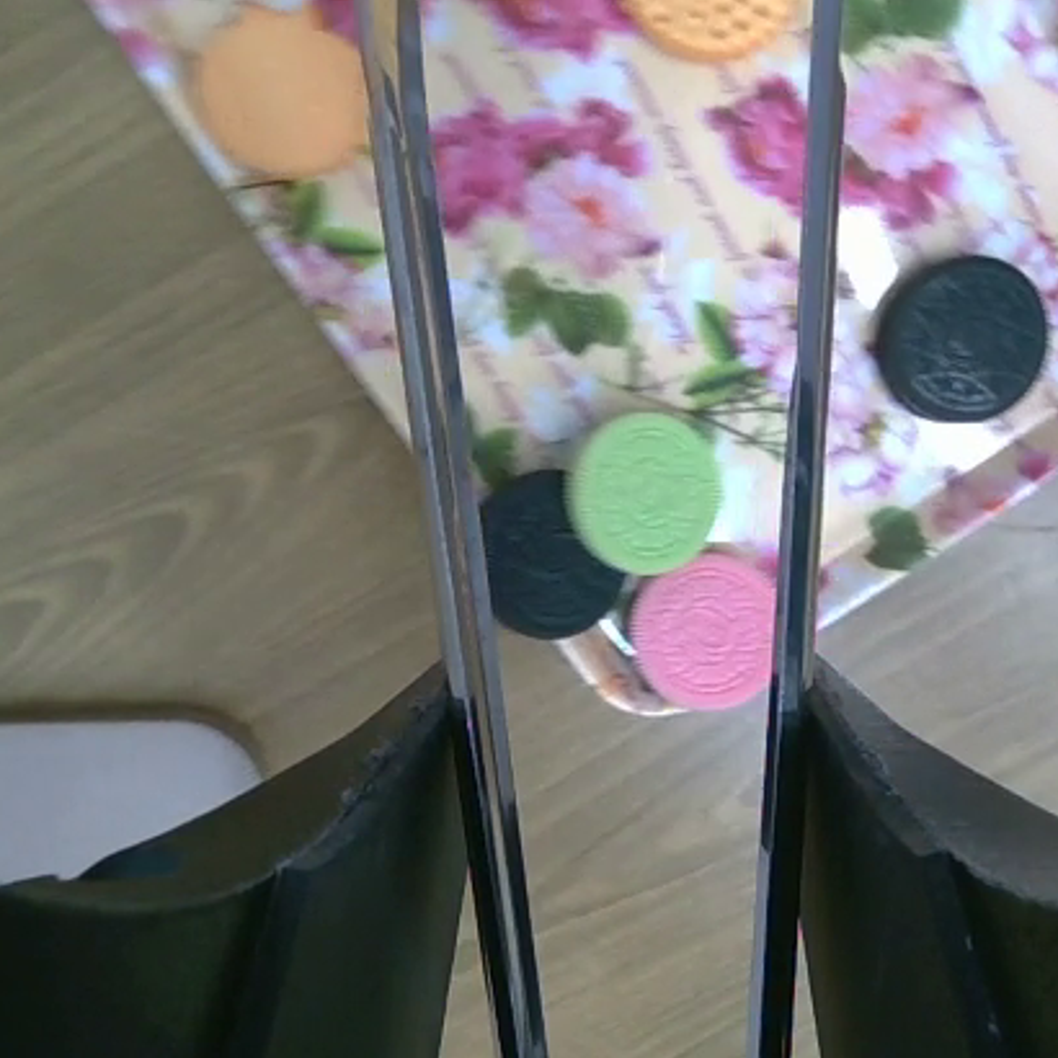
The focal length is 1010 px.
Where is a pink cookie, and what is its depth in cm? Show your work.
Position in the image: (710, 628)
Opposite edges: (700, 556), (700, 710)
Span in the image = 710 - 556 = 154 px
Actual span ≈ 4.4 cm
Depth = focal length · actual span / span in the image = 1010 · 4.4 / 154 = 28.9 cm
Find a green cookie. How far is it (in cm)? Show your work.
Position in the image: (648, 491)
Opposite edges: (607, 565), (680, 419)
Span in the image = √((680 - 607)² + (565 - 419)²) = 163 px
Actual span ≈ 4.5 cm
Depth = focal length · actual span / span in the image = 1010 · 4.5 / 163 = 27.9 cm
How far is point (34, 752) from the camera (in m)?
0.291
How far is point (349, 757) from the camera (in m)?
0.103
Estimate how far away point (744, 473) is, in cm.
29.1
